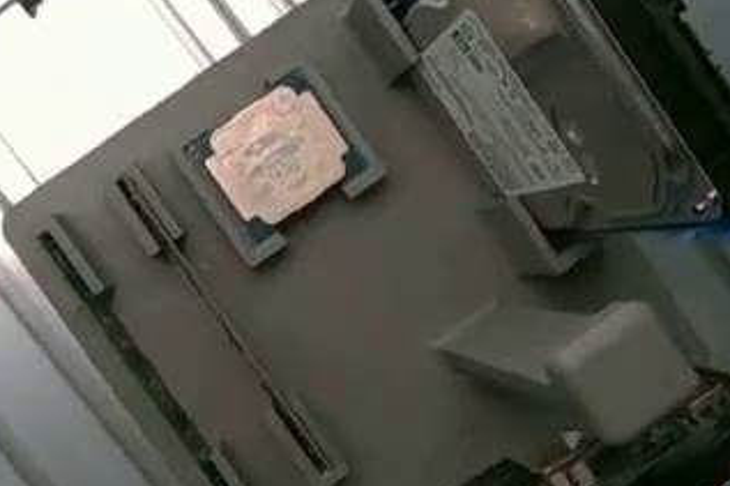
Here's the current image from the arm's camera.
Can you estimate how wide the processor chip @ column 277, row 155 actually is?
5.0 cm

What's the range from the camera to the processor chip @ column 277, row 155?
34.8 cm

